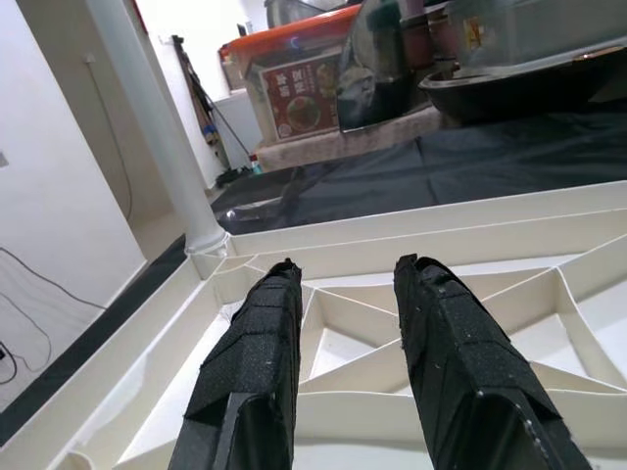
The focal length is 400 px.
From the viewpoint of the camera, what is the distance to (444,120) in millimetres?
1030

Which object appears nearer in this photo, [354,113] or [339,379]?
[339,379]

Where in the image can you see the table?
(470, 236)

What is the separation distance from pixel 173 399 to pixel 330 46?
980mm

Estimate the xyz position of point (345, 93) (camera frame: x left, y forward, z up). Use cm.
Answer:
(-7.6, 108.9, 37.0)

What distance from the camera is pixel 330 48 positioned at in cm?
105.7

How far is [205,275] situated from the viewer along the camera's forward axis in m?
0.446

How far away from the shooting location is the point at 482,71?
2.593ft

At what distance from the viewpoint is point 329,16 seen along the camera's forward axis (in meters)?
1.023

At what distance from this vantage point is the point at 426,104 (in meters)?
1.143

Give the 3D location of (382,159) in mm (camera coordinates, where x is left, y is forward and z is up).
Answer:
(-119, 737, 130)

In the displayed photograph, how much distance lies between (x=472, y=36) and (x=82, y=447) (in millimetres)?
904

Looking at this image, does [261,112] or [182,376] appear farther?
[261,112]

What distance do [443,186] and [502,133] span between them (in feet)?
0.731

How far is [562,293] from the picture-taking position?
25.7 centimetres

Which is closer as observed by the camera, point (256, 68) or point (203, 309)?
point (203, 309)

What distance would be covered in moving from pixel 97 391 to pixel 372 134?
0.949m

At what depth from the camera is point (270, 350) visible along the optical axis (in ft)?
0.222
